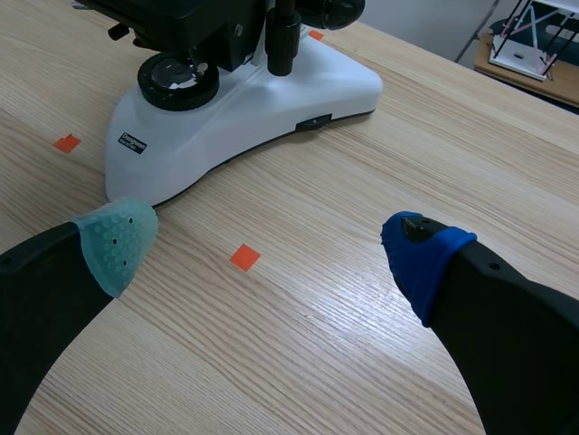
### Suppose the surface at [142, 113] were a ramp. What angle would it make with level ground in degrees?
31

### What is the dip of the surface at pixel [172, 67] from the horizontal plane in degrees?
11

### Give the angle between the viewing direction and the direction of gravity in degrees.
31

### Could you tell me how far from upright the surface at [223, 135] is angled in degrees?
4

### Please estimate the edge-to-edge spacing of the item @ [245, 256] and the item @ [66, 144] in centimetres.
20

